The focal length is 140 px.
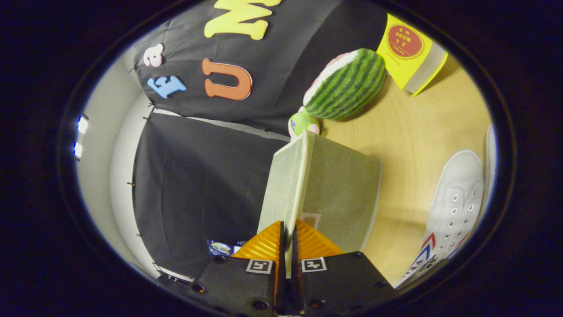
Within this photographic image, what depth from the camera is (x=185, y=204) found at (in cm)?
91.2

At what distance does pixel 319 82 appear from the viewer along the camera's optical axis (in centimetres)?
27.9

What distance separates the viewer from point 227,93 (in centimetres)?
71.0

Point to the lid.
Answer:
(288,185)

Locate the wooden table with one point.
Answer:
(422, 132)

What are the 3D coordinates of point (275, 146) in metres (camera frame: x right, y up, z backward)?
(-0.078, 0.154, -1.071)

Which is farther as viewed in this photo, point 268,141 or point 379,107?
point 268,141

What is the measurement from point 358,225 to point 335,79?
31.6cm

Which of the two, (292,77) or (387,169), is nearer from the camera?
(387,169)

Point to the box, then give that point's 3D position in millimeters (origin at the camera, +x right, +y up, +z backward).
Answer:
(347, 198), at (80, -50, -170)

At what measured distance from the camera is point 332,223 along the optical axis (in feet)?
0.519

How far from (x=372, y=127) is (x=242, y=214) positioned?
109.5 cm

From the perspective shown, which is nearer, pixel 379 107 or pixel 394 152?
pixel 394 152

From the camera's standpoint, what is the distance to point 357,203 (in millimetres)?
179

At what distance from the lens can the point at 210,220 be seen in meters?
0.967

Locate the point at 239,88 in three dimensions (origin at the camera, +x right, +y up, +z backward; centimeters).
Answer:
(-25.2, 47.4, -66.0)

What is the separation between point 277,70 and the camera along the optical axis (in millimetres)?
503

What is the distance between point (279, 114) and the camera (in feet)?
2.721

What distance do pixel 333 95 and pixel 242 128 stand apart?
2.994 feet

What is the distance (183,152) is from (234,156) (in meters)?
0.477
